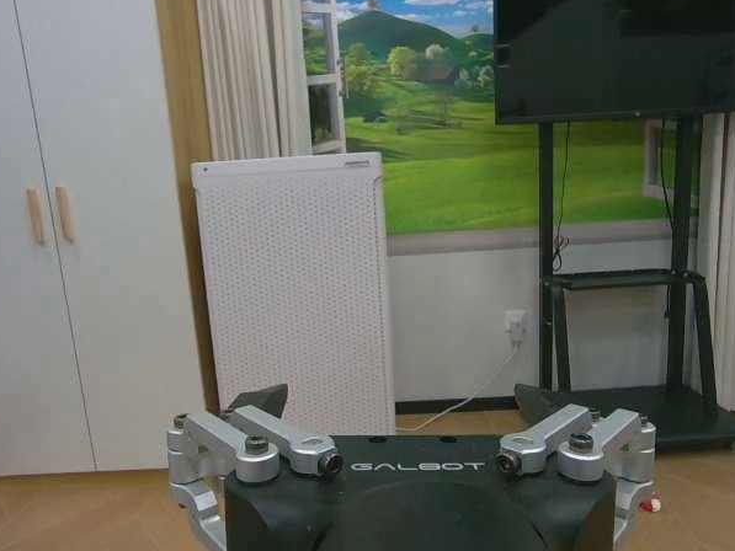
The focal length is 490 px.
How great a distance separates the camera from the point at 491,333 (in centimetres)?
201.2

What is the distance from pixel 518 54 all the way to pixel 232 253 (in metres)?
1.12

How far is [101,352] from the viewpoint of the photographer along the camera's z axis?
1.56 meters

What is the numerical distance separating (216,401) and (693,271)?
1.89 m

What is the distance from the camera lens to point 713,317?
1824 mm

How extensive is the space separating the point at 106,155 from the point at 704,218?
2096 millimetres

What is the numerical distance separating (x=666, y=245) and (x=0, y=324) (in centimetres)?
242.3

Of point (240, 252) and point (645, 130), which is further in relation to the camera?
point (645, 130)

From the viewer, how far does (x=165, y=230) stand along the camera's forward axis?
1493 millimetres

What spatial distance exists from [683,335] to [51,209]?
227.4cm

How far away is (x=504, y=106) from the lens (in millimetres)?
1609

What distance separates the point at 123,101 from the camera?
1440mm

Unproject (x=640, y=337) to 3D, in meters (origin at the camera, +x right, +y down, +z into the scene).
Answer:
(1.141, 0.260, 1.989)

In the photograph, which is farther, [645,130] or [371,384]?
[645,130]

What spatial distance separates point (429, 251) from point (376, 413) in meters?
0.73

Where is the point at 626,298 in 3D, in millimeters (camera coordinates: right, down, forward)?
(1064, 94, 1964)

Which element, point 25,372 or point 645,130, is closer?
point 25,372

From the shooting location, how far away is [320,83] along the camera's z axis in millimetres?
1881

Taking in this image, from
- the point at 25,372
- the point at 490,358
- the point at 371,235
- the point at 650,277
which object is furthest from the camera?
the point at 490,358

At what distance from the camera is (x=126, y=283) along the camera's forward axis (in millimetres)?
1525

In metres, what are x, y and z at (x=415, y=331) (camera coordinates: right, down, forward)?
(0.201, 0.235, 2.026)

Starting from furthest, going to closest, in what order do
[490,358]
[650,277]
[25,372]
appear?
[490,358] → [650,277] → [25,372]

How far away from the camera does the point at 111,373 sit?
1575 mm
